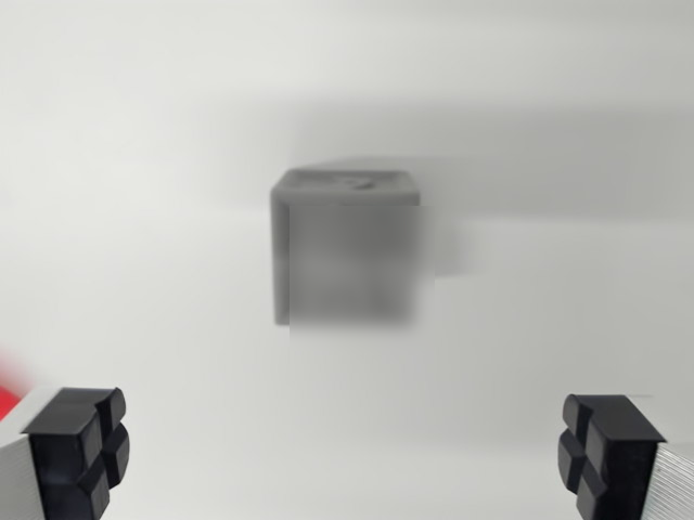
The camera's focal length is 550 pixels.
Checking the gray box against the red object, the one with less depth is the gray box.
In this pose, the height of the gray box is 2.1 in.
